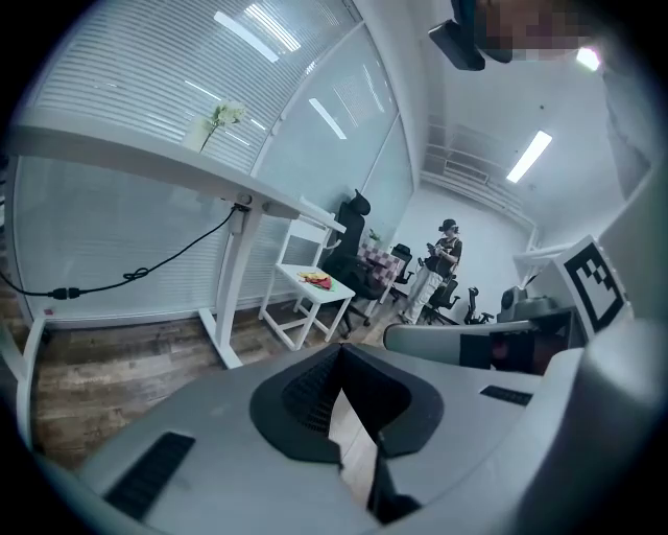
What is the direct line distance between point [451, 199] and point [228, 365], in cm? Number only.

462.2

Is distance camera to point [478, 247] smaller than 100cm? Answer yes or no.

No.

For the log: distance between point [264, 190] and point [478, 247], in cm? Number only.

435.3

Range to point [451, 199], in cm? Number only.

317.3

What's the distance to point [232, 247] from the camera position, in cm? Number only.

49.5

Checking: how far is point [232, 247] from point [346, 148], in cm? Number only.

112.1

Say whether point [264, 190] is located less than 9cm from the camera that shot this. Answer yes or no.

No.

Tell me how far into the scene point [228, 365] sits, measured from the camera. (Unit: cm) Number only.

52.0

